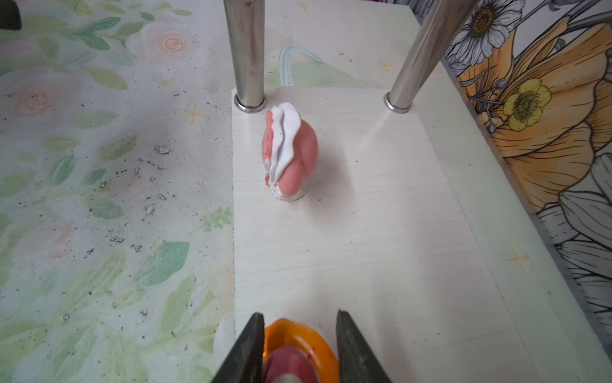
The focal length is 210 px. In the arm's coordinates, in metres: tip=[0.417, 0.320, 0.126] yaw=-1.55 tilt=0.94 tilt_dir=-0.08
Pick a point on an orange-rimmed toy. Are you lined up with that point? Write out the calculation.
Orange-rimmed toy: pixel (285, 333)
Spot straight below the gripper: (295, 324)
Error right in the image ~ -0.005 m
Error up in the image ~ -0.004 m
Image right, in the arm's axes = (cos(yaw), sin(yaw)) = (cos(-1.55), sin(-1.55)) = (0.021, -1.000)
Image up, in the arm's axes = (-sin(yaw), cos(yaw)) = (1.000, 0.021)
Move = error right * image right + error up * image up = -0.005 * (0.021, -1.000) + (-0.004) * (1.000, 0.021) = (-0.004, 0.005) m
Goal = tip + move = (0.417, 0.320) + (-0.004, 0.005) = (0.413, 0.325) m
Distance to move = sqrt((-0.004)**2 + 0.005**2) = 0.006 m
Lined up (within 0.02 m)? 0.006 < 0.02, so yes
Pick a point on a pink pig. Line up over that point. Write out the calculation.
Pink pig: pixel (290, 145)
Spot straight below the gripper: (295, 324)
Error right in the image ~ -0.006 m
Error up in the image ~ 0.083 m
Image right, in the arm's axes = (cos(yaw), sin(yaw)) = (cos(-1.55), sin(-1.55)) = (0.021, -1.000)
Image up, in the arm's axes = (-sin(yaw), cos(yaw)) = (1.000, 0.021)
Move = error right * image right + error up * image up = -0.006 * (0.021, -1.000) + 0.083 * (1.000, 0.021) = (0.083, 0.008) m
Goal = tip + move = (0.417, 0.320) + (0.083, 0.008) = (0.500, 0.328) m
Distance to move = sqrt(0.083**2 + 0.008**2) = 0.083 m
Lined up before the move (within 0.02 m)? 0.083 >= 0.02, so no
